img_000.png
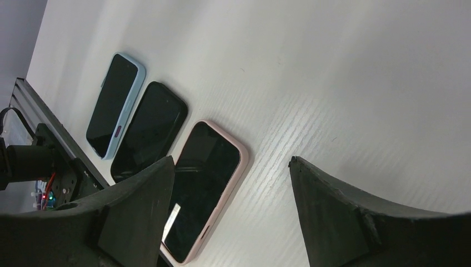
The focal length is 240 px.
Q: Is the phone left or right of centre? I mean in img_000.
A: Left.
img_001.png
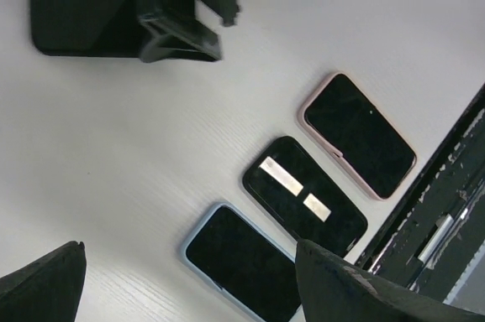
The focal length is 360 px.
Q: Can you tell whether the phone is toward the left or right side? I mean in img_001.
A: Right.
